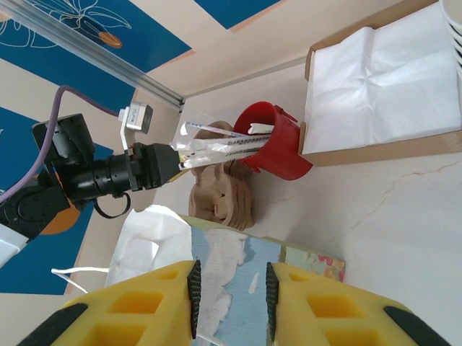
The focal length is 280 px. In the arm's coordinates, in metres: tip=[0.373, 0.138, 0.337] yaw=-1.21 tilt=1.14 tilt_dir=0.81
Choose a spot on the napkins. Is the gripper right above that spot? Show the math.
Napkins: at (375, 86)
Going straight down, the gripper lands at: (441, 308)
Error right in the image ~ 0.012 m, ignoring height (the point only appears left of the landing spot because of the viewpoint)
Error up in the image ~ 0.273 m
Image right, in the arm's axes = (cos(yaw), sin(yaw)) = (cos(-1.21), sin(-1.21)) = (0.353, -0.936)
Image up, in the arm's axes = (-sin(yaw), cos(yaw)) = (0.936, 0.353)
Move = error right * image right + error up * image up = 0.012 * (0.353, -0.936) + 0.273 * (0.936, 0.353) = (0.260, 0.085) m
Target = tip + move = (0.373, 0.138) + (0.260, 0.085) = (0.633, 0.223) m
Length of the move = sqrt(0.260**2 + 0.085**2) = 0.274 m
Lined up (within 0.02 m)? 0.274 >= 0.02, so no
